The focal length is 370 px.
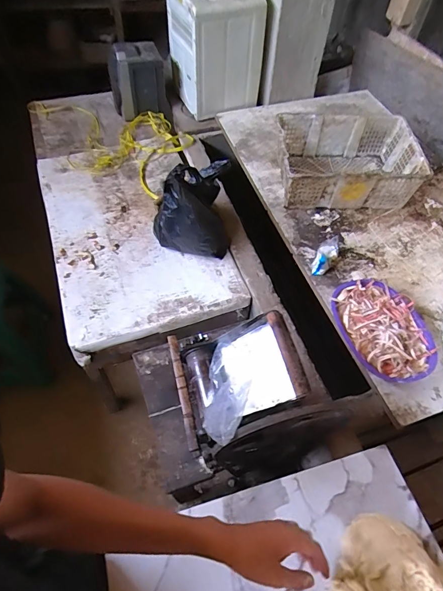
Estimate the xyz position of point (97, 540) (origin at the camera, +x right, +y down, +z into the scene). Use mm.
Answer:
(-137, 269, 403)

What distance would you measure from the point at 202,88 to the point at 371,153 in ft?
2.45

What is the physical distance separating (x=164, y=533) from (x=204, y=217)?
2.823 feet

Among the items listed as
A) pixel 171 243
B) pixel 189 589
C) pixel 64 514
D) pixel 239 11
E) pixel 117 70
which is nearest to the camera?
pixel 64 514

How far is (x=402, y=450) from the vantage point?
40.32 inches

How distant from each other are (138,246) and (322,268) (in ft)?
1.98

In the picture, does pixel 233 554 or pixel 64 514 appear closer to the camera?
pixel 64 514

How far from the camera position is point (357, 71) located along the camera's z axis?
1847 mm

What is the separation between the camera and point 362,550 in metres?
0.55

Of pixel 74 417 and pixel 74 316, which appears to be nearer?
pixel 74 316

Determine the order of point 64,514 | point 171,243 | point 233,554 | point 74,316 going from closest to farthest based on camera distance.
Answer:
1. point 64,514
2. point 233,554
3. point 74,316
4. point 171,243

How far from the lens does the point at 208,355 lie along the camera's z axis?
0.73 m

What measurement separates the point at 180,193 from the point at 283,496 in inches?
31.60

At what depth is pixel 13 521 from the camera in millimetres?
373

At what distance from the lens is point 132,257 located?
120.7 centimetres

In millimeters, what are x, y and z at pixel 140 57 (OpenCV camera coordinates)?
(-353, -1037, 1612)

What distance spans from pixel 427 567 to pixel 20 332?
50.64 inches

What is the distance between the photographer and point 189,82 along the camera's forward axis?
5.148 feet

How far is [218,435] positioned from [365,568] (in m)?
0.28

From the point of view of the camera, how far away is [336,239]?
116.7cm

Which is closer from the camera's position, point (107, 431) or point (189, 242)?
point (189, 242)

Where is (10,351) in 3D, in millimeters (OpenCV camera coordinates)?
(-764, 203, 1329)

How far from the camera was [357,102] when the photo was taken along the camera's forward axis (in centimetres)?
172.1
